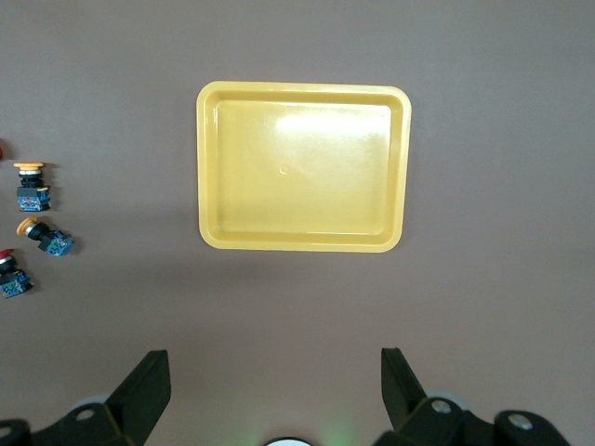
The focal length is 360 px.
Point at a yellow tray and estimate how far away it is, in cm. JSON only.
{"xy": [302, 162], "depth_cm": 59.7}
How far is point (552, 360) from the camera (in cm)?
66.1
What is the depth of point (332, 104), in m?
0.580
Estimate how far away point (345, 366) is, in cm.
66.3
